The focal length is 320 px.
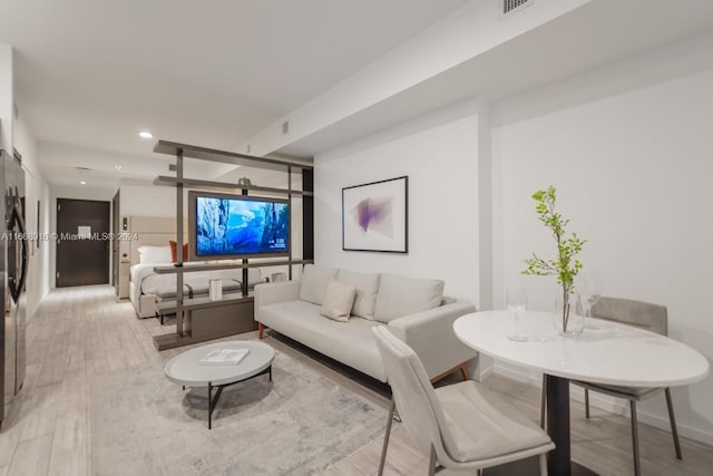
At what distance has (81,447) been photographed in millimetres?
1866

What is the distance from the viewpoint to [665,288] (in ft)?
6.64

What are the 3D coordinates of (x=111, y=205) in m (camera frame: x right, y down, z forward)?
(-6.25, -0.83, 8.13)

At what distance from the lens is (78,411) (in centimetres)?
224

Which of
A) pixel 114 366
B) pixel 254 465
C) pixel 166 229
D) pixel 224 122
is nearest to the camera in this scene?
pixel 254 465

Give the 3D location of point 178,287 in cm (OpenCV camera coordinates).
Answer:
(-200, 55, 359)

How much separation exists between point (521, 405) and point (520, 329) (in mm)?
1149

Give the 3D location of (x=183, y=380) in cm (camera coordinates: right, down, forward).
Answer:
(-114, 94, 210)

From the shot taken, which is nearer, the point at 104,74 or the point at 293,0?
the point at 293,0

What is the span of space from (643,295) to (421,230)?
1.69 m

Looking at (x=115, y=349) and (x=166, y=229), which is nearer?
(x=115, y=349)

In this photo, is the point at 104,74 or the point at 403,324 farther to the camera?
the point at 104,74

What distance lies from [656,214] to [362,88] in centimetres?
242

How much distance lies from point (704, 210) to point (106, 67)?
4.60m

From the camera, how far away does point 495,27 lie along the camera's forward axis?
200 cm

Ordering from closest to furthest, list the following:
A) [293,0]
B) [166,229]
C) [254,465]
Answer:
[254,465], [293,0], [166,229]

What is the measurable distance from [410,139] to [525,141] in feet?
3.46

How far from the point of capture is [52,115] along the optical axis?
12.6 ft

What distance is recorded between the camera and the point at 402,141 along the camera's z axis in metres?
3.31

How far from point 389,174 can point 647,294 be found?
2.33m

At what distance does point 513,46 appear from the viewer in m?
2.00

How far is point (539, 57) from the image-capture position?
2133 mm

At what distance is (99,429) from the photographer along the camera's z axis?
2.03 meters
